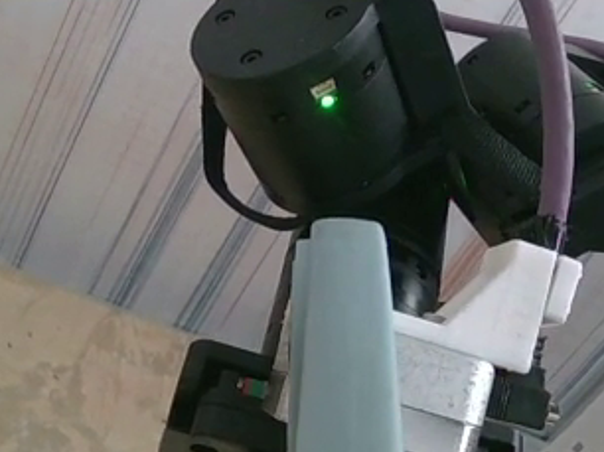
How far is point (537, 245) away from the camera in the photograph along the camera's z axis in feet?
0.569

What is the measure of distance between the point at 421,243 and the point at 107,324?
503 millimetres

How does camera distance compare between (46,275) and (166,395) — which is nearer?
(166,395)

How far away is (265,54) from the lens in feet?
0.677

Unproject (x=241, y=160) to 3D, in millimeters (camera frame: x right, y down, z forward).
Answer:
(-56, -61, 727)

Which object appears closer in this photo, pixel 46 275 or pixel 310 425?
pixel 310 425

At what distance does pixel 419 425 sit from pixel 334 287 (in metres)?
0.069

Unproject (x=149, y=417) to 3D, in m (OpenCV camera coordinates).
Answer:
(-0.124, 0.156, 0.629)

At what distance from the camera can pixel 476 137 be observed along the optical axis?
233 mm

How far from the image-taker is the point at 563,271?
0.566 feet

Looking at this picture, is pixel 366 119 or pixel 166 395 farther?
pixel 166 395

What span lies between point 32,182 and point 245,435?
22.57 inches

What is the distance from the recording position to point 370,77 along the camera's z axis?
21.0cm

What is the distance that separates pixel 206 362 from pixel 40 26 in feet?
1.700

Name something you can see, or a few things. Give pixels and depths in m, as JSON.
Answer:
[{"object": "pale grey-green rubbery phone case", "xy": [346, 437], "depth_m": 0.079}]

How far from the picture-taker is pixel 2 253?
2.481ft

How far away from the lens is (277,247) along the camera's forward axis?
2.555 ft

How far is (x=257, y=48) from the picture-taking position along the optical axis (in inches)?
8.28
